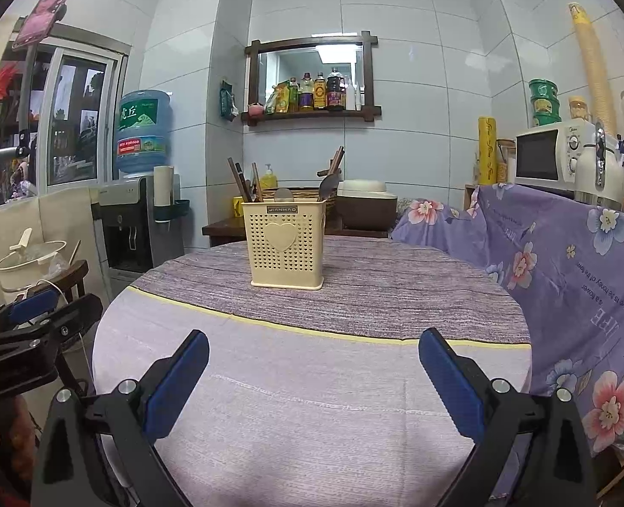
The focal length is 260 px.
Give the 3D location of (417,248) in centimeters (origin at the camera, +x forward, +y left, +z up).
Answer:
(68.3, -28.9, 1.4)

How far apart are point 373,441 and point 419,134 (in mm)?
1455

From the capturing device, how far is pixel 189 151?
108.8 centimetres

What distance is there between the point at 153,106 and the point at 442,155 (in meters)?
1.477

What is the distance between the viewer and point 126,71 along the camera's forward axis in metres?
0.897

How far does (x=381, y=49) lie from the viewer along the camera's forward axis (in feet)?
3.724

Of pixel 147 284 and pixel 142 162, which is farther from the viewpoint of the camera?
pixel 142 162

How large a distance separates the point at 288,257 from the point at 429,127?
1.250m

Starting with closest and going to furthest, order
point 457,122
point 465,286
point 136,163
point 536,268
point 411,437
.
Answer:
1. point 411,437
2. point 465,286
3. point 536,268
4. point 136,163
5. point 457,122

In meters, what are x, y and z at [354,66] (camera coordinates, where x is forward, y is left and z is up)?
(1.207, -0.242, 1.068)

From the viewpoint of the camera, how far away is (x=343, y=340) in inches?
12.57

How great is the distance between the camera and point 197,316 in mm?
368

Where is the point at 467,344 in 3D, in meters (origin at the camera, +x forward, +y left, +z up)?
(0.279, -0.199, -0.116)

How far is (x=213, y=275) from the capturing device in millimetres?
538

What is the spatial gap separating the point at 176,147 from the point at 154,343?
1.119 meters

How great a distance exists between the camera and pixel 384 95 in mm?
1224

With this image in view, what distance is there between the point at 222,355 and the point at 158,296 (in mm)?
239

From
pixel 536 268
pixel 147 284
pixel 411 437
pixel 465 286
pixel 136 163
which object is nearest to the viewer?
pixel 411 437

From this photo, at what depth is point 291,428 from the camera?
189 mm

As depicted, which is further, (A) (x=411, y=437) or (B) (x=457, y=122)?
(B) (x=457, y=122)

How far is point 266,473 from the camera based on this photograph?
0.143 m

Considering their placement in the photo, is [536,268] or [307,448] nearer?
[307,448]

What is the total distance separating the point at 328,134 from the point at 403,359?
132.4 cm
